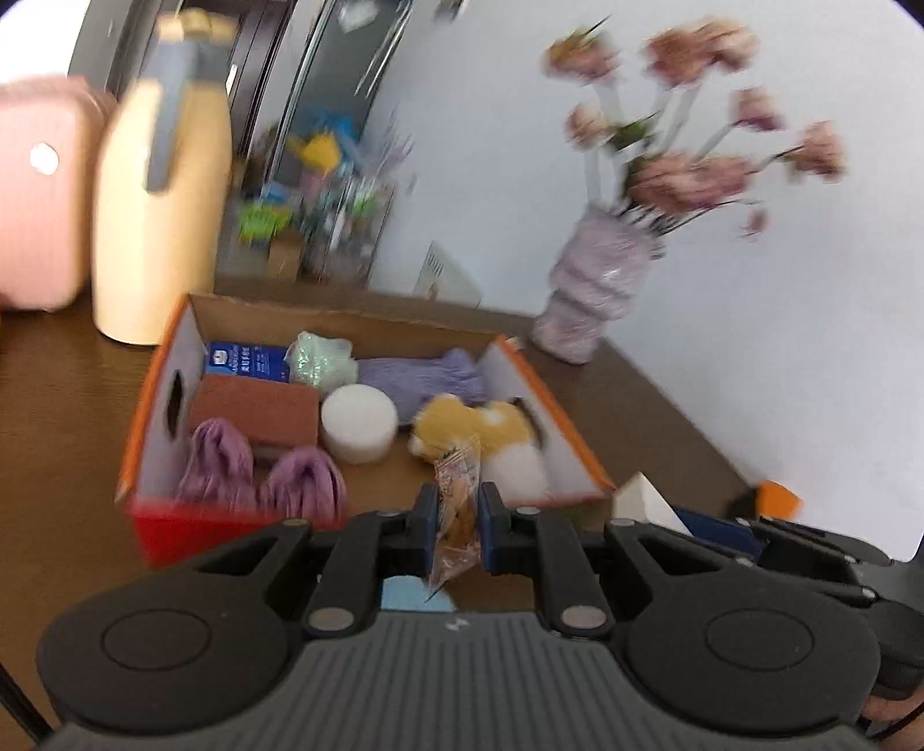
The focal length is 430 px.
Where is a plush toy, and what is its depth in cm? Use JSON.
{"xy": [444, 426], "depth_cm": 34.8}
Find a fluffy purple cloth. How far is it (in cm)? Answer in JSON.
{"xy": [409, 382], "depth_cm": 39.5}
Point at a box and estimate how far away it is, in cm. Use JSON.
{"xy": [171, 528], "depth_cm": 17.4}
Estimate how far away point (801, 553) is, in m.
0.153
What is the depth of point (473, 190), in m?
1.363
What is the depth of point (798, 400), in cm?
51.5
